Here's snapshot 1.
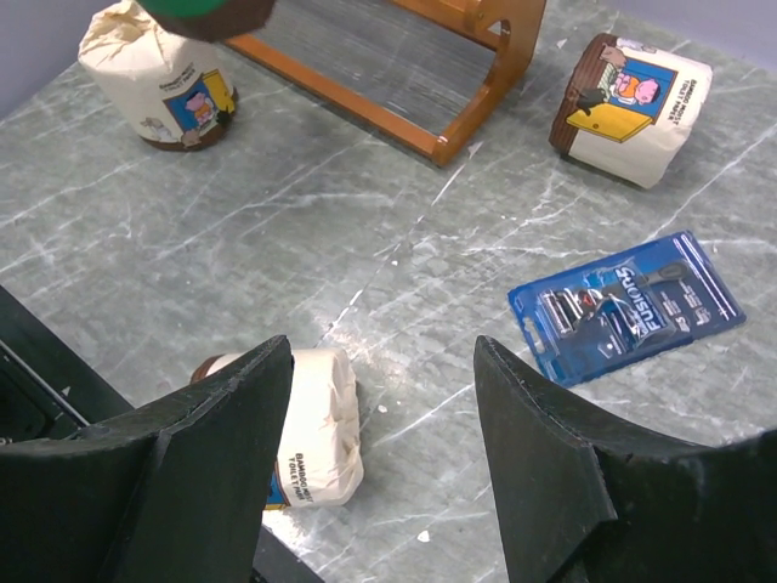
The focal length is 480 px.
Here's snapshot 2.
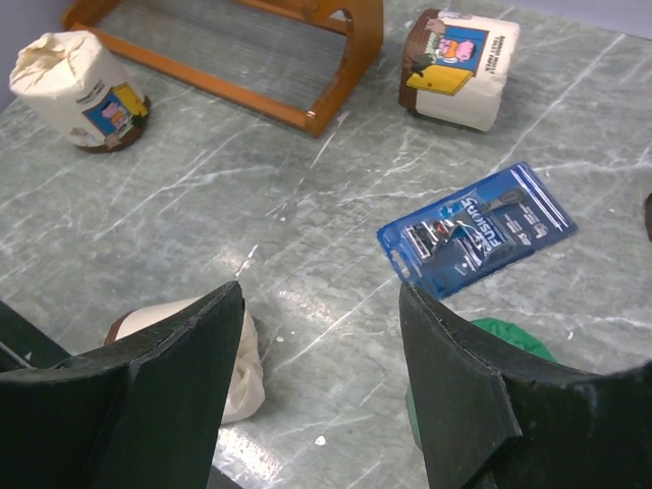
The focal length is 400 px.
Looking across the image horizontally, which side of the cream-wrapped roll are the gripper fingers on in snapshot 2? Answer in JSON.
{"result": "left"}
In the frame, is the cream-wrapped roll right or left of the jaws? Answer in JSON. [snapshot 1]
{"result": "right"}
